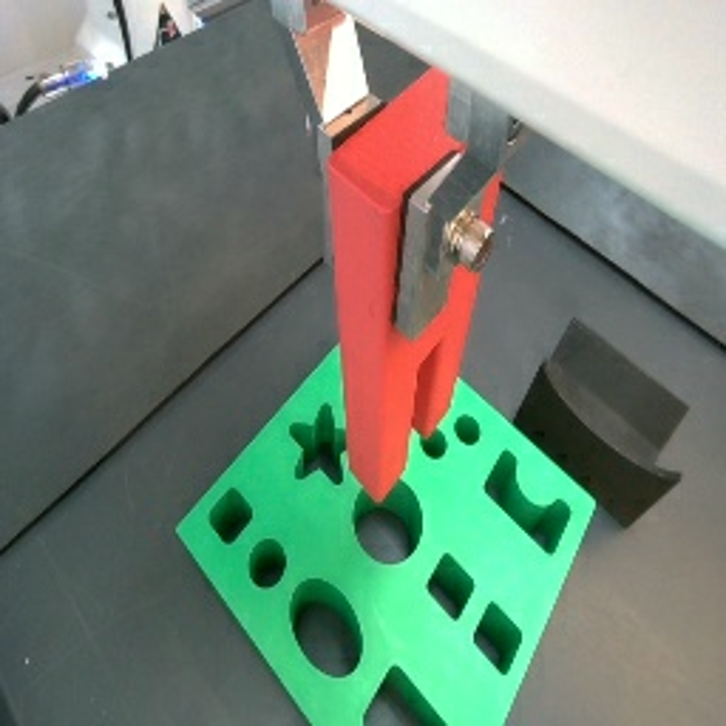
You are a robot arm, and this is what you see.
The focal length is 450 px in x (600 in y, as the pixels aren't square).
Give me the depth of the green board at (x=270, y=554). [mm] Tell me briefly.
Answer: The depth of the green board at (x=270, y=554) is 338 mm.
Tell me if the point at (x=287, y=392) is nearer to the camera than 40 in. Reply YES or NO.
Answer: YES
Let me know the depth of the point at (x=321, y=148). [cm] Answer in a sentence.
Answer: In this image, the depth of the point at (x=321, y=148) is roughly 13.2 cm.
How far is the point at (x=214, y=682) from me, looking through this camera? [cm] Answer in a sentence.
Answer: The estimated depth of the point at (x=214, y=682) from the camera is 32.3 cm.
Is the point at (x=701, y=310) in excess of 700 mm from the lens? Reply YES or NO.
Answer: NO
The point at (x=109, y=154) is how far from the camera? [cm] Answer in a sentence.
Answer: From the lens, the point at (x=109, y=154) is about 58.4 cm away.
